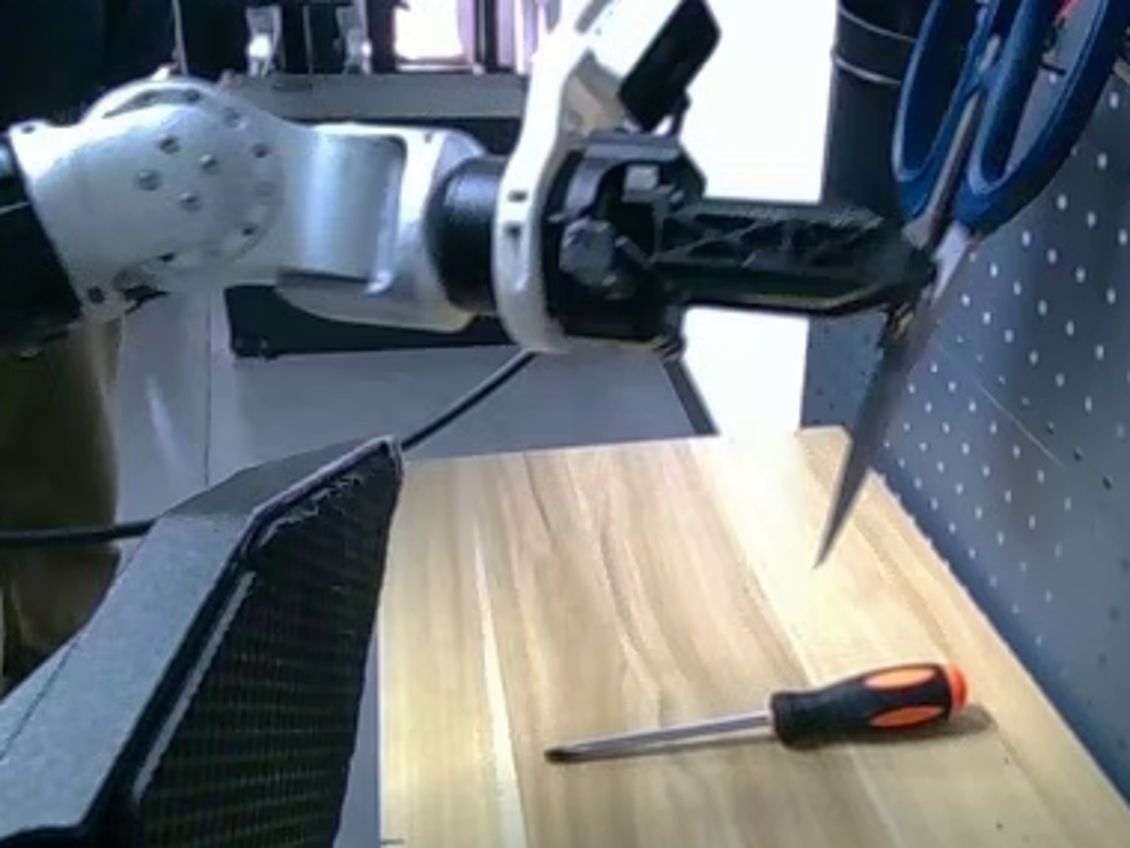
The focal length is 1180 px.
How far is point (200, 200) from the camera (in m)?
0.338
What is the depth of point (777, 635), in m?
0.566
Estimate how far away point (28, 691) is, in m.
0.063
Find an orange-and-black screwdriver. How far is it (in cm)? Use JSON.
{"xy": [911, 694], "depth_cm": 49.9}
